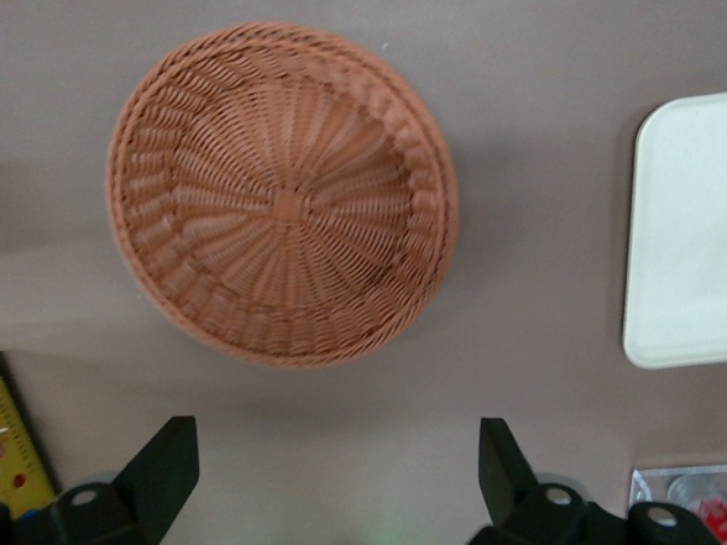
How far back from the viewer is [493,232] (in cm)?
45.4

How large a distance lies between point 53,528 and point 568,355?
1.609 ft

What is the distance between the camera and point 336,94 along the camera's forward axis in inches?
15.70

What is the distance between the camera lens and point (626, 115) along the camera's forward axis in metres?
0.408

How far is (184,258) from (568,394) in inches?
16.72

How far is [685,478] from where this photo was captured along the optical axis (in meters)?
0.543

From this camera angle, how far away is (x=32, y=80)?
0.424 meters

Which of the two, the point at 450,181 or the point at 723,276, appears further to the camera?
the point at 723,276

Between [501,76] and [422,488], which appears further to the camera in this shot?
[422,488]

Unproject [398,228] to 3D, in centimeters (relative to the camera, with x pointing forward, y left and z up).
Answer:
(44.1, -3.3, 4.1)

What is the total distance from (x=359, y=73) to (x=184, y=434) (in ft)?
0.979

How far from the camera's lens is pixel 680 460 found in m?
0.545

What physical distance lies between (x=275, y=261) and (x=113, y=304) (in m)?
0.186

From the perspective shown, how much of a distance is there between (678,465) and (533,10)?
0.523m

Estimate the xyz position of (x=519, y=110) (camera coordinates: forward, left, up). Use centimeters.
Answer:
(41.1, -13.6, 14.1)

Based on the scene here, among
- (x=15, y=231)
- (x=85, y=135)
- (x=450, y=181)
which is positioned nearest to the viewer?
(x=450, y=181)

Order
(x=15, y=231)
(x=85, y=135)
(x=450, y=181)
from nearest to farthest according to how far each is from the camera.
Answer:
(x=450, y=181), (x=85, y=135), (x=15, y=231)

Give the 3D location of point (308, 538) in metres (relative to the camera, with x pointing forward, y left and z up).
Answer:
(0.621, 0.071, -0.344)

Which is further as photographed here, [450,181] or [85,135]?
[85,135]

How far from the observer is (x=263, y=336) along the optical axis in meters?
0.466

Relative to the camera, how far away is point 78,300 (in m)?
0.505

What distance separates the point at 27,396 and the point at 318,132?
0.453 m

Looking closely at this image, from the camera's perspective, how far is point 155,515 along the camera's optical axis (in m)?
0.123
